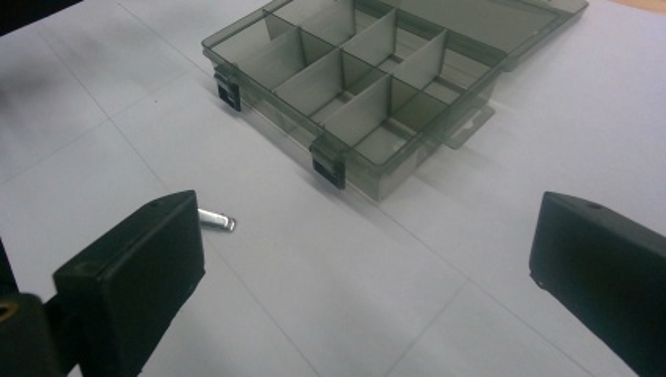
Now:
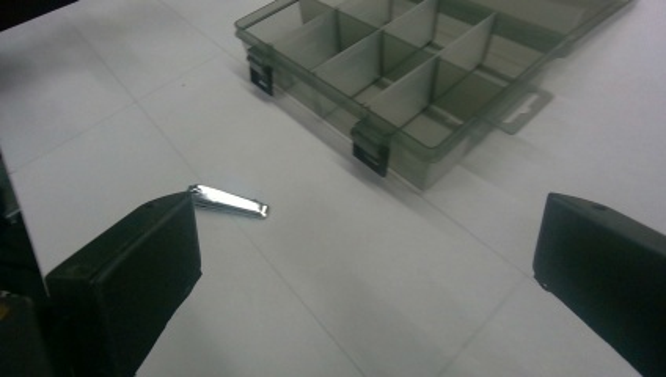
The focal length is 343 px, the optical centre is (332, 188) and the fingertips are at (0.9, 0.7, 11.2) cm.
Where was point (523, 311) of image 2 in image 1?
[465, 313]
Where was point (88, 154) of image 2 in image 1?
[64, 172]
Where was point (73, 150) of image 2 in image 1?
[49, 167]
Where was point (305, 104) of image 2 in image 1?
[271, 119]
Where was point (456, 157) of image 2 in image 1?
[409, 169]
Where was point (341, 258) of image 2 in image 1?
[302, 267]
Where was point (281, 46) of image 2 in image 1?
[246, 65]
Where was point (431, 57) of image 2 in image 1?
[384, 75]
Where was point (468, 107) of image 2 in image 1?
[420, 122]
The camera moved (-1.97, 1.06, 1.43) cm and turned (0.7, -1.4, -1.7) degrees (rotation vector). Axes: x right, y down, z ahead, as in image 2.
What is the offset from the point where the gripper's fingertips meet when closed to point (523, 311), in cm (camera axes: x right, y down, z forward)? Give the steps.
In image 1: (465, 313)
Lens distortion: small
Without the rotation = (465, 313) rotated by (-0.7, 1.4, 1.7) degrees = (471, 323)
Parallax in x = 471 − 523 = -52 px
Pixels from centre = 471 − 332 = 139 px
Depth = (focal length × move right − pixels from centre × move ahead) ÷ parallax = (343 × (-1.97) − 139 × 1.43) ÷ (-52) = (-675.71 − 198.77) ÷ (-52) = -874.48 ÷ (-52) = 16.8 cm
Right of the camera ≈ 9.5 cm
Down from the camera ≈ 6.1 cm
Offset = (right, down, depth) − fingertips = (9.5, 6.1, 16.8) − (0.9, 0.7, 11.2) = (8.6, 5.4, 5.6) cm
Would closing now pinch that exact spot? no
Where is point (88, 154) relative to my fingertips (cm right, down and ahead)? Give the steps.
In image 1: (64, 172)
Lens distortion: small
Without the rotation = (64, 172) rotated by (-0.7, 1.4, 1.7) degrees = (78, 169)
Parallax in y = 169 − 154 = 15 px
Pixels from centre = 169 − 188 = -19 px
Depth = (focal length × move down − pixels from centre × move ahead) ÷ parallax = (343 × 1.06 − (-19) × 1.43) ÷ 15 = (363.58 − (-27.17)) ÷ 15 = 390.75 ÷ 15 = 26.1 cm
Right of the camera ≈ -18.8 cm
Down from the camera ≈ -2.6 cm
Offset = (right, down, depth) − fingertips = (-18.8, -2.6, 26.1) − (0.9, 0.7, 11.2) = (-19.7, -3.3, 14.9) cm
Would closing now pinch that exact spot? no
